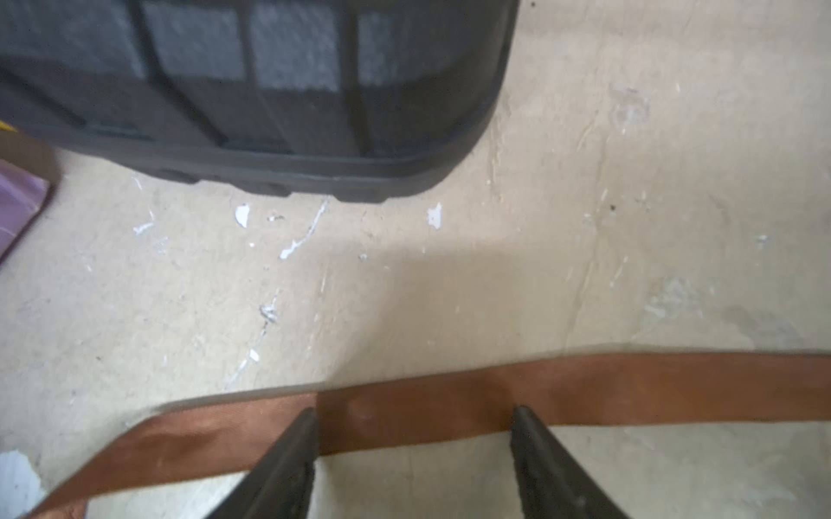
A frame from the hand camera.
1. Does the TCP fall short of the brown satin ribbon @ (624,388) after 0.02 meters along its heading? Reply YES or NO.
NO
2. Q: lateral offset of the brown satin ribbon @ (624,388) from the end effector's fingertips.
right: 71 millimeters
